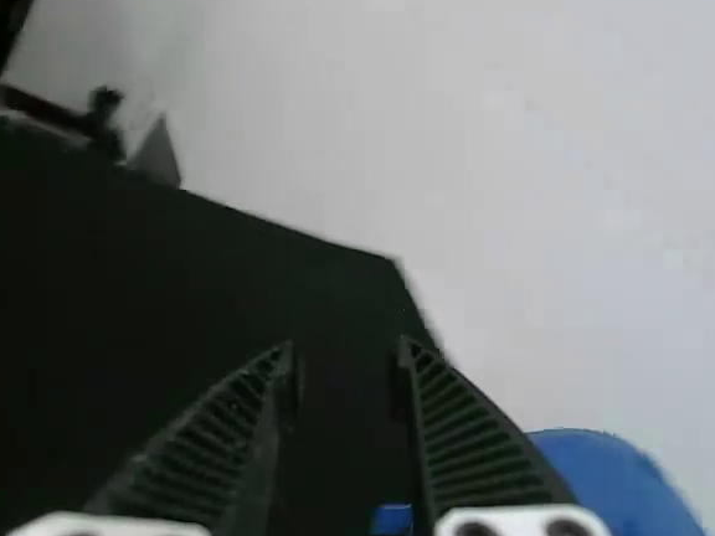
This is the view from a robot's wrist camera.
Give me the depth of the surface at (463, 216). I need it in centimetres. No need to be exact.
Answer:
56 centimetres
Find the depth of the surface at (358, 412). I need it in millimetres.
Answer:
385 millimetres
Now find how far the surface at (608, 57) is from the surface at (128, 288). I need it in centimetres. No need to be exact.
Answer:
43 centimetres
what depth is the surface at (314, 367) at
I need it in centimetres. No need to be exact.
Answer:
39 centimetres
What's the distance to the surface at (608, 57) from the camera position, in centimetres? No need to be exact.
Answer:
49 centimetres
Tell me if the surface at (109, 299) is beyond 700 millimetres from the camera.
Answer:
no
